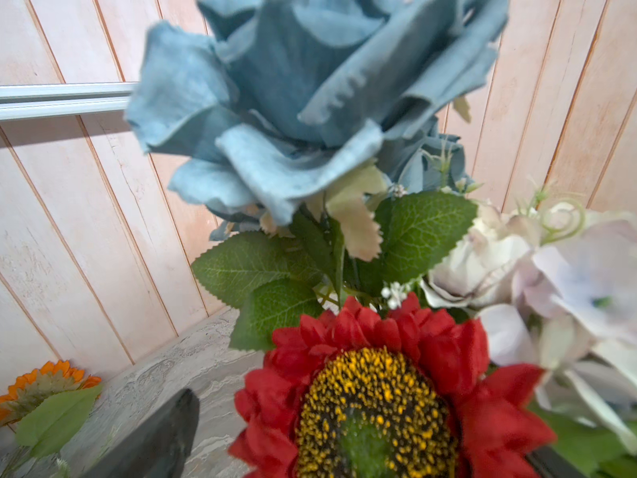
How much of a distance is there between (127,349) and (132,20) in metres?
0.47

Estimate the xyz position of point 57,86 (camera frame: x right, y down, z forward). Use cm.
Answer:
(-29.7, -16.3, 32.0)

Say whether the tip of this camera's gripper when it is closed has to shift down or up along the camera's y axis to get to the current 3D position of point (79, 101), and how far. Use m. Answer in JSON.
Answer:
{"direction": "up", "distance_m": 0.207}

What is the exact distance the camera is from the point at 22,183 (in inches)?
13.56

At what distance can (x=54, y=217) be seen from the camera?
0.37 m

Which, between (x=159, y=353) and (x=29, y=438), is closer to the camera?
(x=29, y=438)

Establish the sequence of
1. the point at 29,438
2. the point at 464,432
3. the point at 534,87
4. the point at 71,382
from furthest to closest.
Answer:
the point at 534,87, the point at 71,382, the point at 29,438, the point at 464,432

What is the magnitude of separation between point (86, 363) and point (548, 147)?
0.82m

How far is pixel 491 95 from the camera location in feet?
1.54

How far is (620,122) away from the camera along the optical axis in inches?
14.97

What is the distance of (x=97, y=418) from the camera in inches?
15.05

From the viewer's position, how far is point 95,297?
42.3cm

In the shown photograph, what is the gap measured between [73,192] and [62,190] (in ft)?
0.03

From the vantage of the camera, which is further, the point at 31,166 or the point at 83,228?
the point at 83,228

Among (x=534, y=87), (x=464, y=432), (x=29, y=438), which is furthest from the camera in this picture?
(x=534, y=87)

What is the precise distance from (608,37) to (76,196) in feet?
2.50

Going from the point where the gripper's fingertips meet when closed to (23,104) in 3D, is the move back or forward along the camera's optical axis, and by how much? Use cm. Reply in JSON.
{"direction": "forward", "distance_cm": 21.4}

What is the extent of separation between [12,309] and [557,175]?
0.84 metres

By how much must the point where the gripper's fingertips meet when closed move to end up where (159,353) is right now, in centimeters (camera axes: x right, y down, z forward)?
(-28.2, 13.4, 38.3)

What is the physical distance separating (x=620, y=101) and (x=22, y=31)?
2.526 feet

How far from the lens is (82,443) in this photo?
0.35 metres

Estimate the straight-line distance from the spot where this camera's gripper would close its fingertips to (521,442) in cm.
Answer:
5.8

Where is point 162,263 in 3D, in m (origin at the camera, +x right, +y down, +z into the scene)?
(-0.277, 0.042, 0.484)

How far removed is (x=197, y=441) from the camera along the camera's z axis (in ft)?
1.13

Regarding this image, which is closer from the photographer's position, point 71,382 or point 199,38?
point 199,38

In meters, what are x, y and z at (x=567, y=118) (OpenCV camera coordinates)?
(0.397, -0.179, 0.416)

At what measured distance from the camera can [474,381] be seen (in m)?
0.06
